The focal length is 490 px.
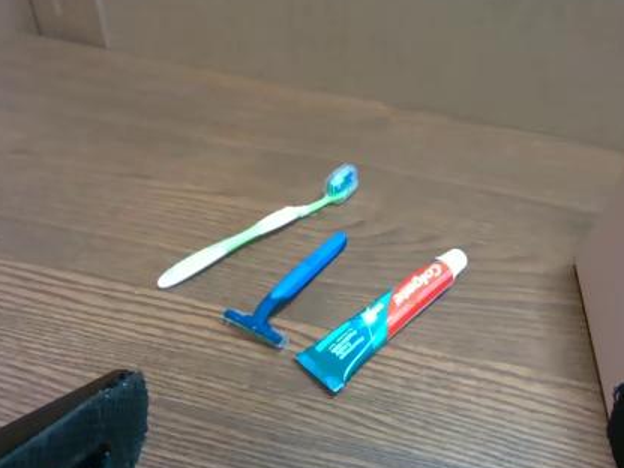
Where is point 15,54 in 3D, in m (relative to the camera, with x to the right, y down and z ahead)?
(-0.353, -0.216, 0.630)

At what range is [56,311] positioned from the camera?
313 mm

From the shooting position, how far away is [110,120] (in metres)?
0.515

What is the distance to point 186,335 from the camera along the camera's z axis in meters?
0.303

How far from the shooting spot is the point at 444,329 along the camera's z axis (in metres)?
0.315

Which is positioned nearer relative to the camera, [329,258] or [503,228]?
[329,258]

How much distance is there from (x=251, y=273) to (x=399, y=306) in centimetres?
10.6

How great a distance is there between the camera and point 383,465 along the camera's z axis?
241mm

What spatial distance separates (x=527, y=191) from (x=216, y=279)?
0.309 meters

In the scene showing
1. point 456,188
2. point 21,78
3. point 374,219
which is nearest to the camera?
point 374,219

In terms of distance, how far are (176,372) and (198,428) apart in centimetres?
3.8

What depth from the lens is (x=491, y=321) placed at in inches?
12.65

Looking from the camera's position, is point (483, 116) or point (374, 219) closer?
point (374, 219)

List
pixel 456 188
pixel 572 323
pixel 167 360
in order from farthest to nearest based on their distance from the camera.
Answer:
pixel 456 188 > pixel 572 323 > pixel 167 360

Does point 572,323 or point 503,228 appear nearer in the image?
point 572,323

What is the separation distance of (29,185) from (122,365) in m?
0.211

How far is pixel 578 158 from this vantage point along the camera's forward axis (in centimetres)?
52.4

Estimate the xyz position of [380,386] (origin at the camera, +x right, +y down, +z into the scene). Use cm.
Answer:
(4.0, 8.8, 27.9)

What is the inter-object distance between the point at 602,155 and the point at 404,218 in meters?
0.303

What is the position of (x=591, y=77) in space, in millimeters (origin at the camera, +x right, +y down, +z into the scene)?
(316, -178, 512)

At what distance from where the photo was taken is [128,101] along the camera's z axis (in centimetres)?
55.3

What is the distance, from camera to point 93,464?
3.50 inches

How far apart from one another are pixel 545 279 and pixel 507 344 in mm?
82
